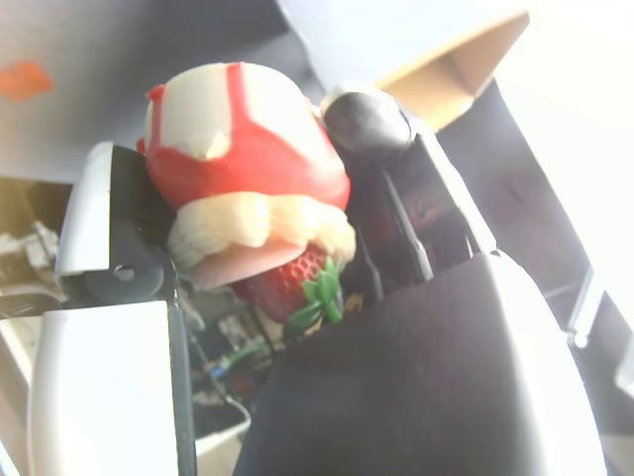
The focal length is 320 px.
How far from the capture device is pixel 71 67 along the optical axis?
26.9cm

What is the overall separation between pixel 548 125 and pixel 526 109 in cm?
4.0

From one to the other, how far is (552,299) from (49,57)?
2.207ft

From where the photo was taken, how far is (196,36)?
0.990 feet

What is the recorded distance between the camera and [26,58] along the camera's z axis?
9.39 inches

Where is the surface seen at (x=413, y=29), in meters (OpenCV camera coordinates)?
(0.040, -0.121, 0.176)

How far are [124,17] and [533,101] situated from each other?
0.51m

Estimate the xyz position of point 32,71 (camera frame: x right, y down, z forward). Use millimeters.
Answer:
(-246, -145, 252)

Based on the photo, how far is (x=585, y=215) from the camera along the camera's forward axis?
1.571 feet

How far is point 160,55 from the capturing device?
0.998 ft

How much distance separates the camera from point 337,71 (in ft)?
0.60

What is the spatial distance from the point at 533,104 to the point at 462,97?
0.21 meters

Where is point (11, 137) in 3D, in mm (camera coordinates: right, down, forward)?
(-316, -111, 304)

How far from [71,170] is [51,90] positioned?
0.507ft

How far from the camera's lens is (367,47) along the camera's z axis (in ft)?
0.59

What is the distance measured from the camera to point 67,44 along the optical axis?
24.6 cm

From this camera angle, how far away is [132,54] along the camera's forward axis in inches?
11.25

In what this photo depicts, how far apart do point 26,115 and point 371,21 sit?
0.32 metres
